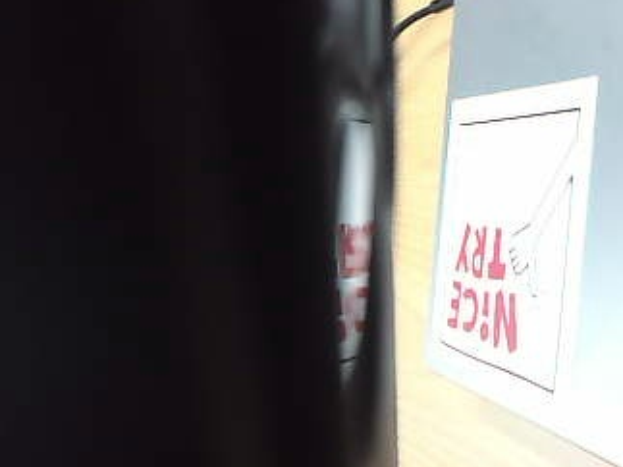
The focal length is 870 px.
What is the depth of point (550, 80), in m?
0.249
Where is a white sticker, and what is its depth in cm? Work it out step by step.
Pixel: (504, 311)
Opposite edges: (498, 376), (525, 90)
Span in the image = sqrt((525 - 498)^2 + (376 - 90)^2) = 287 px
Real span: about 8.6 cm
Depth = focal length * real span / span in the image = 870 * 8.6 / 287 = 26.1 cm
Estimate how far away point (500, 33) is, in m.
0.281
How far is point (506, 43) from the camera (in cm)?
27.6
